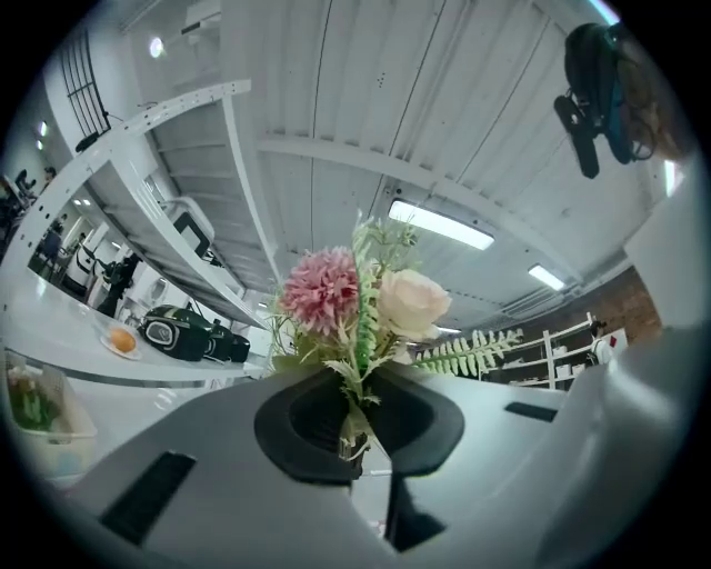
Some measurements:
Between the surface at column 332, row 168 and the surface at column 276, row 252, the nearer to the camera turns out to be the surface at column 332, row 168.
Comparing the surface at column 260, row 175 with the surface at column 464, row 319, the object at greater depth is the surface at column 464, row 319.
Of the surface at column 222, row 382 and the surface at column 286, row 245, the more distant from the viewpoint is the surface at column 286, row 245.
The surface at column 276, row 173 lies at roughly 1.60 meters from the camera.
